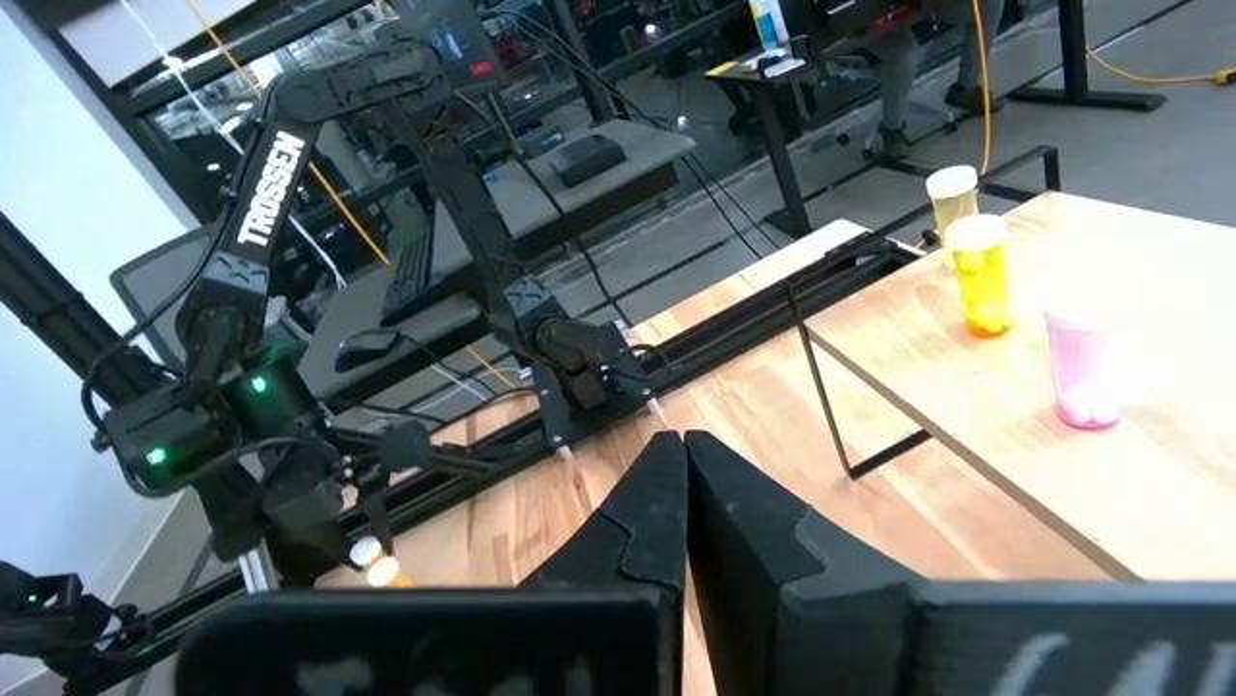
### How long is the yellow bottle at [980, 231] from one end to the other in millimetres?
~64 mm

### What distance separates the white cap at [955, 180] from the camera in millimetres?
~368 mm

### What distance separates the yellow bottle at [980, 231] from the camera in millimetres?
~322 mm

